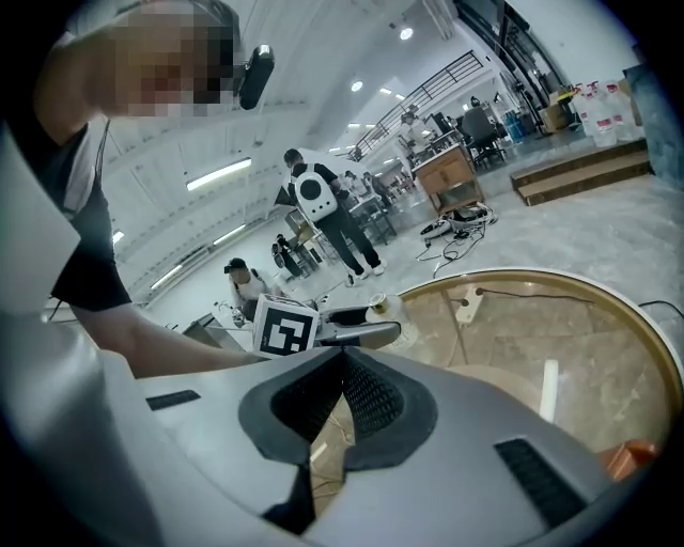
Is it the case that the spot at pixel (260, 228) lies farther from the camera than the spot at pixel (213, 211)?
Yes

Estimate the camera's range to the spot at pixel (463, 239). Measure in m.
1.24

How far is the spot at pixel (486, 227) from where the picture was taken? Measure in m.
1.14

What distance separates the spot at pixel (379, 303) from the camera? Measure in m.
0.24

